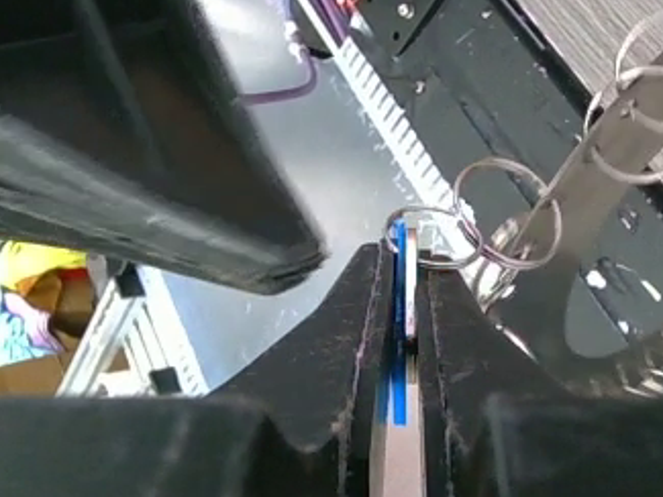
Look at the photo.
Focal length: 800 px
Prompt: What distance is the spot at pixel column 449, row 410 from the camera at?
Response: 7.7 cm.

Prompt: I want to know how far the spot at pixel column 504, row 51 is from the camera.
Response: 46.9 cm.

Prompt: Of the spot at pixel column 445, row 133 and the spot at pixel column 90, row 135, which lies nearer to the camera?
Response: The spot at pixel column 90, row 135.

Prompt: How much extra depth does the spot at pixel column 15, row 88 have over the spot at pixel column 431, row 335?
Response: 6.6 cm.

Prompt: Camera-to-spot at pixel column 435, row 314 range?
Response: 10.6 cm.

